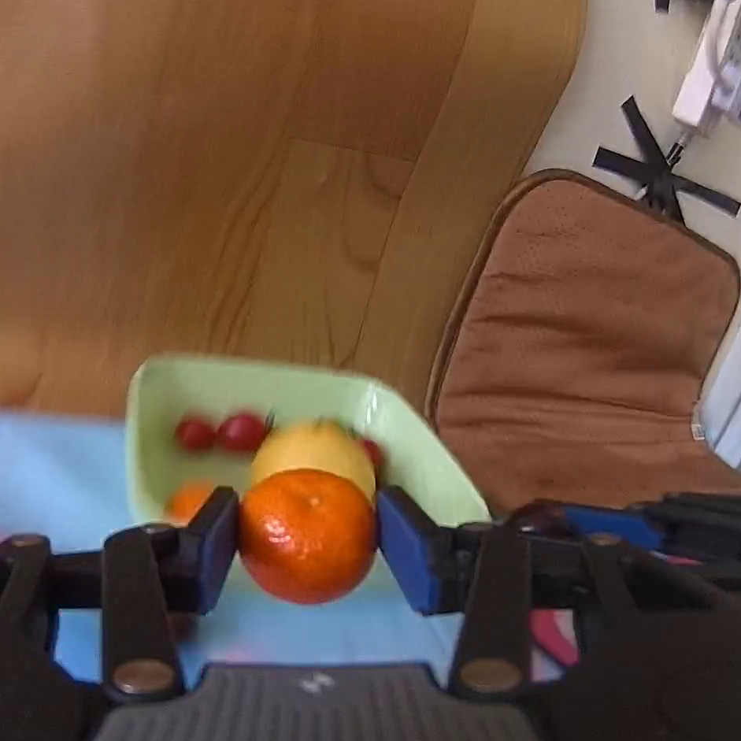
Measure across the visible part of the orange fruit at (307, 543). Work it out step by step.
Physical size ≈ 3.5 cm
Edges: (307, 469), (307, 603)
Size in the image = 603 - 469 = 134 px
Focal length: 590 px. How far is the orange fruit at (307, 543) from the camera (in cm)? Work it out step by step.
Distance = focal length × physical size / size in the image = 590 × 3.5 / 134 = 15.4 cm
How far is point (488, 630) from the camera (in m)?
0.069
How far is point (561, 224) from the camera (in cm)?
41.8
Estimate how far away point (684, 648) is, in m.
0.055
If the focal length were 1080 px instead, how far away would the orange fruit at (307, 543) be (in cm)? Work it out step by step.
Distance = focal length × physical size / size in the image = 1080 × 3.5 / 134 = 28.2 cm
